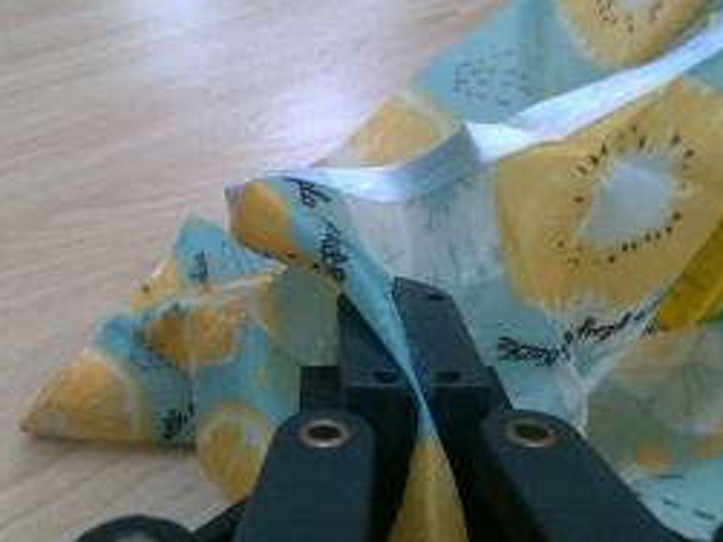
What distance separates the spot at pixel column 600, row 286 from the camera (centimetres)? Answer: 13 centimetres
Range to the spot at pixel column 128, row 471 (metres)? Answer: 0.18 metres
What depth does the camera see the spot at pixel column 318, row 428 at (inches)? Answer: 3 inches
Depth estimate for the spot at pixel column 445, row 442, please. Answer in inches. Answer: 3 inches
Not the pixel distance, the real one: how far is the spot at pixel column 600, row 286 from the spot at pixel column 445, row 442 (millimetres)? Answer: 70 millimetres
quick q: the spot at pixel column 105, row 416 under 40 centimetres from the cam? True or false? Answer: True
